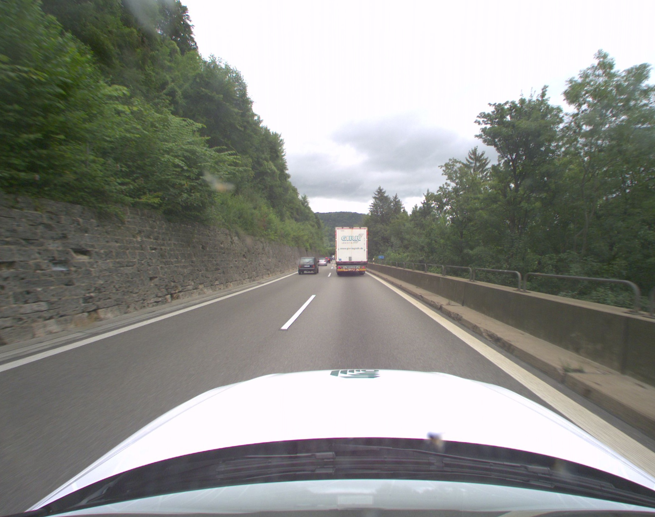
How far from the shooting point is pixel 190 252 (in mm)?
12715

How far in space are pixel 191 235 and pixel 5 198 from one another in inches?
272

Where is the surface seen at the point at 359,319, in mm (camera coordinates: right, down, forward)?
(819, 1487, 7287)

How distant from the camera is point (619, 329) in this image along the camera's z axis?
335 centimetres

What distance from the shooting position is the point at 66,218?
7530 millimetres

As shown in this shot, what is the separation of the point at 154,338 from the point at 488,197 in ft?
53.8

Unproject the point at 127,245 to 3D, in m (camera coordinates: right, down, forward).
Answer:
(-5.84, -0.40, 9.29)

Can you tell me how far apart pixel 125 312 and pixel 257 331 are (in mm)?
4519

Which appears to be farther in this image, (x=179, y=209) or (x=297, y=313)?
(x=179, y=209)

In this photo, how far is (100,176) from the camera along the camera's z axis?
854 centimetres

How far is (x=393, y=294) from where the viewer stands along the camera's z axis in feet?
39.5

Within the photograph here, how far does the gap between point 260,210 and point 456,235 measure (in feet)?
53.2

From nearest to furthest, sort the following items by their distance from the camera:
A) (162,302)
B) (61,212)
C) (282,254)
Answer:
1. (61,212)
2. (162,302)
3. (282,254)

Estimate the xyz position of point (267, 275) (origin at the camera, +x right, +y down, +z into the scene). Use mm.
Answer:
(-4447, 1247, 23306)

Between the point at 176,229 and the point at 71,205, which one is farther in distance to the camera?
the point at 176,229

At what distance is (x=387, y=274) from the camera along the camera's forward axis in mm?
23618

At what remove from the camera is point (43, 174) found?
295 inches

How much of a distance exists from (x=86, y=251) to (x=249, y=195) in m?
23.2

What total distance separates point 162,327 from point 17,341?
2221mm

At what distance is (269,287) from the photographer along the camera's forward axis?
16356mm

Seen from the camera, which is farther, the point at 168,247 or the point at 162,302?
the point at 168,247

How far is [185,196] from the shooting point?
1083cm

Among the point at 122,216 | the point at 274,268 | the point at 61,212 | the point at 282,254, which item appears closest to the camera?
the point at 61,212
